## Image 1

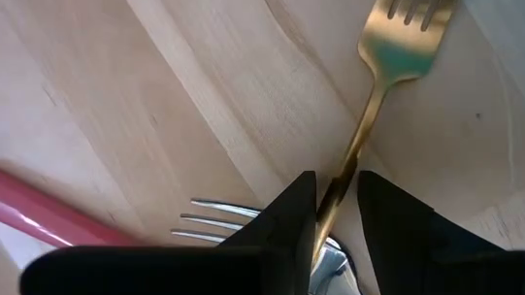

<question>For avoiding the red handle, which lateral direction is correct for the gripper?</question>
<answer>right</answer>
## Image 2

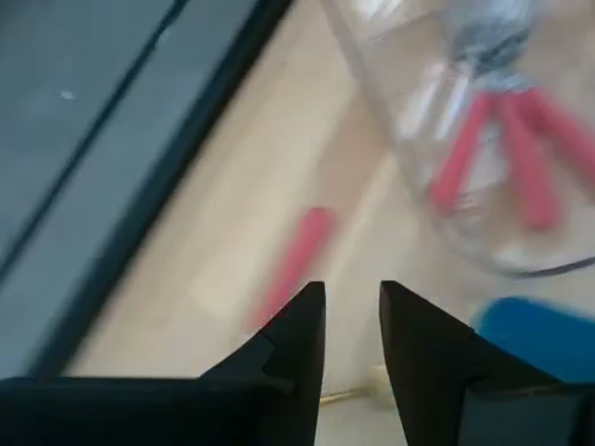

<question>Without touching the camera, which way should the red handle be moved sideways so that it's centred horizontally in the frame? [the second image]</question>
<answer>left</answer>
